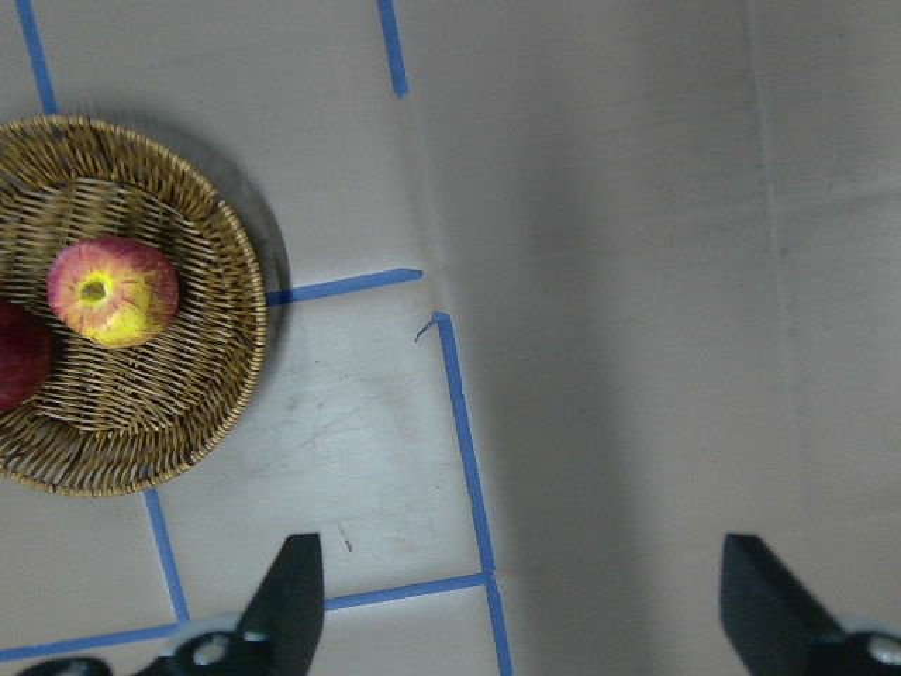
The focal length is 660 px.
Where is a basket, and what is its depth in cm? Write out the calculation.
Position in the image: (117, 421)
Edges: (133, 131), (133, 490)
Apparent size = 490 - 131 = 359 px
Actual size ~ 23.5 cm
Distance from the camera = focal length * actual size / apparent size = 660 * 23.5 / 359 = 43.2 cm
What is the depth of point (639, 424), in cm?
48.2
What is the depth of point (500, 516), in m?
0.495
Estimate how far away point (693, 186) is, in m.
0.449
